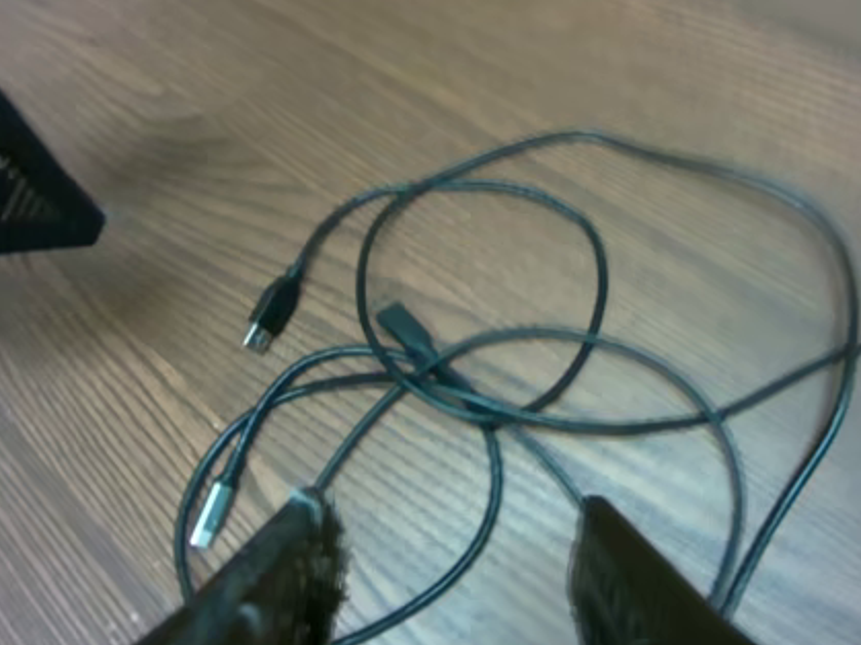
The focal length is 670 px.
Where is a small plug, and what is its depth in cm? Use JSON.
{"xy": [276, 305], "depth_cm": 34.3}
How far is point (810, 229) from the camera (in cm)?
33.1
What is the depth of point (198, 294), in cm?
36.0
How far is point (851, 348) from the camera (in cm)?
30.2
